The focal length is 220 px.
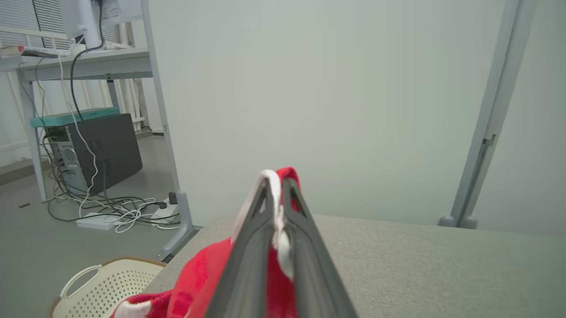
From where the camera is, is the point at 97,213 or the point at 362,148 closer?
the point at 362,148

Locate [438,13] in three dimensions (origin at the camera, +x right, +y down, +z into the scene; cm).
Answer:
(38.7, -38.9, 52.1)

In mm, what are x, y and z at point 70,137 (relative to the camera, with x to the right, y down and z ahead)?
(-1098, -157, 1065)

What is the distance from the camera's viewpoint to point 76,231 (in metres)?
1.058

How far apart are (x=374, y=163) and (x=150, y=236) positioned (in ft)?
3.467

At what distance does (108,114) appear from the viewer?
4.595ft

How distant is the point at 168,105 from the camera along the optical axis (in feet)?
2.461

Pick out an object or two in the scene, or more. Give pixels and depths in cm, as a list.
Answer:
- basket [111,278]: 63.5 cm

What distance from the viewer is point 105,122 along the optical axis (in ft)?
4.355

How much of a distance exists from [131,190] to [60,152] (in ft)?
1.471

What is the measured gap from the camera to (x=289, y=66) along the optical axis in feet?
2.079

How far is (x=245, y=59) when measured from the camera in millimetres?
650

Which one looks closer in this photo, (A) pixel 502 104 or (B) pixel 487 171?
(A) pixel 502 104

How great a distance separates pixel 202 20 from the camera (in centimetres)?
63.4

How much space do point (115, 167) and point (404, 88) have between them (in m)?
1.744

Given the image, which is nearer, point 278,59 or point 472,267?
point 472,267

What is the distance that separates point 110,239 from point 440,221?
1384 millimetres

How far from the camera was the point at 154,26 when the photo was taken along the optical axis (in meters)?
0.667
